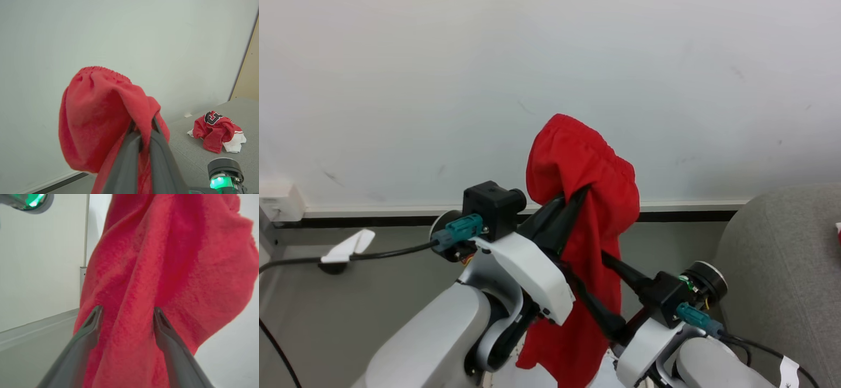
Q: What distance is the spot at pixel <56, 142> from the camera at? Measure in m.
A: approximately 0.619 meters
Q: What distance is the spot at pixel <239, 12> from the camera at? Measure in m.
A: approximately 1.053 meters
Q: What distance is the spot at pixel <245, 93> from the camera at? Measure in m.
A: approximately 1.371 meters
